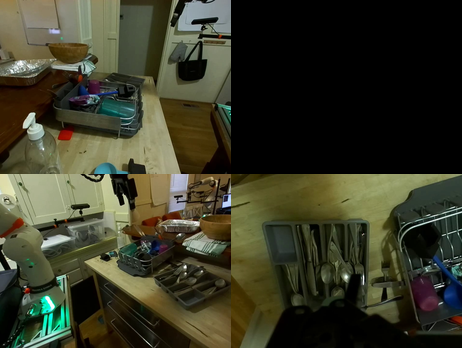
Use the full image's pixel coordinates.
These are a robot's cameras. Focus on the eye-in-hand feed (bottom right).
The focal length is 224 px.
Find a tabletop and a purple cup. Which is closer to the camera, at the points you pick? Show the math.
Tabletop: at (303, 186), depth ≈ 54.0 cm
Purple cup: at (424, 296), depth ≈ 63.0 cm
Comparison: 54.0 < 63.0
Answer: tabletop
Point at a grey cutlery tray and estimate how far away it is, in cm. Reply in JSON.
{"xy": [280, 242], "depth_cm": 59.9}
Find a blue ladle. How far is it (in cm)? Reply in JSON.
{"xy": [456, 296], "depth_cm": 68.1}
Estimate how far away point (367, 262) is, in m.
0.64
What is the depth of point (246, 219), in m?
0.56
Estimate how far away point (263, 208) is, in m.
0.55
